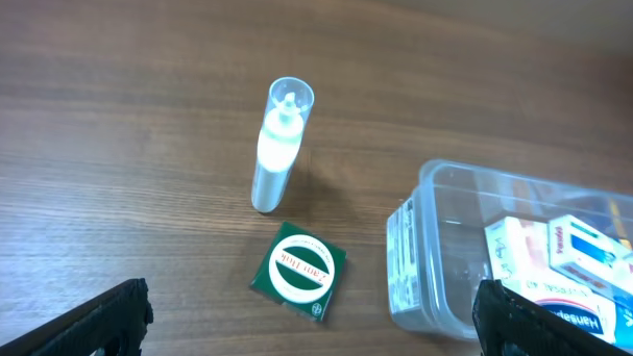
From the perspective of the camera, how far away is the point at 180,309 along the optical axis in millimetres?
271

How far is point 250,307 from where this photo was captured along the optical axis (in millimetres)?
284

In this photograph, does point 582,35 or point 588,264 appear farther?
point 582,35

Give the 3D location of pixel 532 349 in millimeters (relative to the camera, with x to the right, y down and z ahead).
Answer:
(46, 36, 71)

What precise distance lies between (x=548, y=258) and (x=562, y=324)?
31.6 cm

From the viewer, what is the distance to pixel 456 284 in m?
0.34

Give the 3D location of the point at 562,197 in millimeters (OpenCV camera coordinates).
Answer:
(228, 18, 312)

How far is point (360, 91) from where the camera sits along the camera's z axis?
1.423 ft

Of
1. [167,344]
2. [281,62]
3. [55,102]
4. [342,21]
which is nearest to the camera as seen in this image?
[167,344]

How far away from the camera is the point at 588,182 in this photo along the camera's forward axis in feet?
1.49

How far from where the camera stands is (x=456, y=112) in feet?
1.50

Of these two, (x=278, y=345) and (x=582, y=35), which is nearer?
(x=278, y=345)

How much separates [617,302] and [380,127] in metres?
0.29

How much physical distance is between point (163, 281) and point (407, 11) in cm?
51.6

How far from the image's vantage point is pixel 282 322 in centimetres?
28.5

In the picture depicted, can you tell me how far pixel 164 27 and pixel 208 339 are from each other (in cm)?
35.9

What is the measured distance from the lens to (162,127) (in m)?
0.34

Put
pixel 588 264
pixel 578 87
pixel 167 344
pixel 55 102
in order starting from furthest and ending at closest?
pixel 578 87
pixel 55 102
pixel 588 264
pixel 167 344

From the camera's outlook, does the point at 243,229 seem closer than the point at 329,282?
No

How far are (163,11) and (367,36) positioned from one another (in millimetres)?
275

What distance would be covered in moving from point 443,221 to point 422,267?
0.421 feet

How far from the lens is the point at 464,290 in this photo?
1.103ft

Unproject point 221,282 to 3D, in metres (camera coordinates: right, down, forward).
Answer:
(-0.081, 0.090, 0.288)
